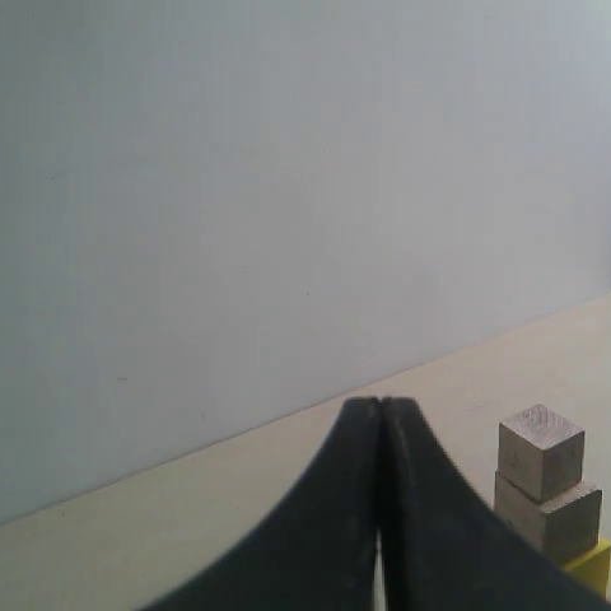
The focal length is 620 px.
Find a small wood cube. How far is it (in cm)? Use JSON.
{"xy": [541, 448], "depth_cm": 38.6}
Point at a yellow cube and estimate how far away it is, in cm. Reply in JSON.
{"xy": [589, 567], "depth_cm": 42.4}
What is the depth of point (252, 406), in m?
0.808
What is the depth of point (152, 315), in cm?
69.8
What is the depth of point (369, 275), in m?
0.852
